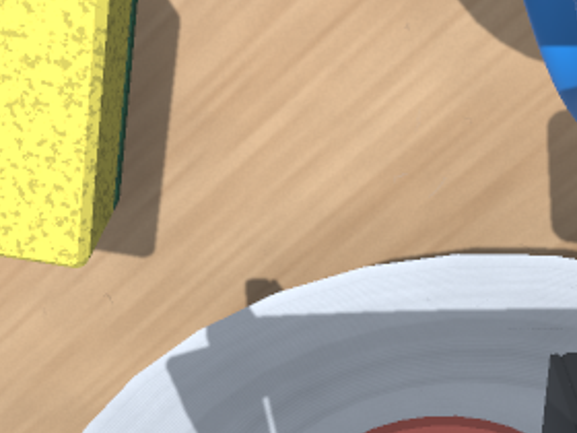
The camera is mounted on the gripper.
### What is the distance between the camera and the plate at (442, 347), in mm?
227 mm.

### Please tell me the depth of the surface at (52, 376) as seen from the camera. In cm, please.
25.0 cm.

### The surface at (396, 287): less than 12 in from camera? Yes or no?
Yes.

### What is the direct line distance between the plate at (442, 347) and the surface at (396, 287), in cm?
3.1 cm.

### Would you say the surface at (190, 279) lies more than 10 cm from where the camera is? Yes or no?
Yes.

